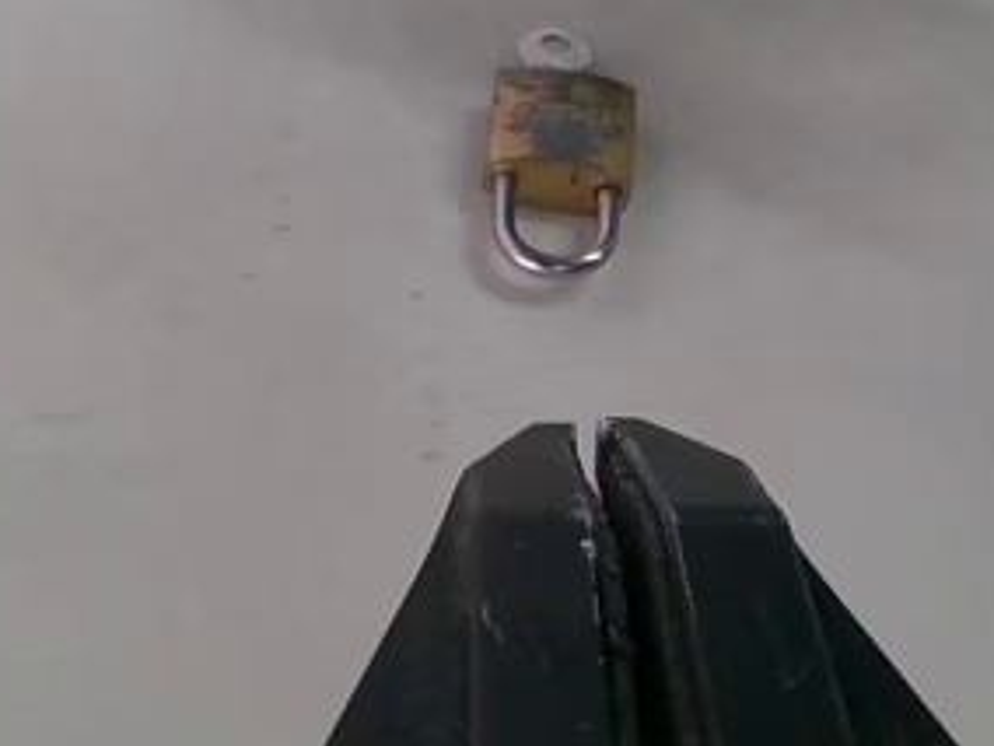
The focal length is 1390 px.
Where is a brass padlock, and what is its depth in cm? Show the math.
Pixel: (565, 120)
Endpoints: (490, 149), (633, 159)
Size in pixels = sqrt((633 - 490)**2 + (159 - 149)**2) = 143 px
Physical size ~ 2.2 cm
Depth = focal length * physical size / size in pixels = 1390 * 2.2 / 143 = 21.4 cm
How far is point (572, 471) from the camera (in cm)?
8.4
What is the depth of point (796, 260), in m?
0.217
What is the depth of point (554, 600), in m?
0.072
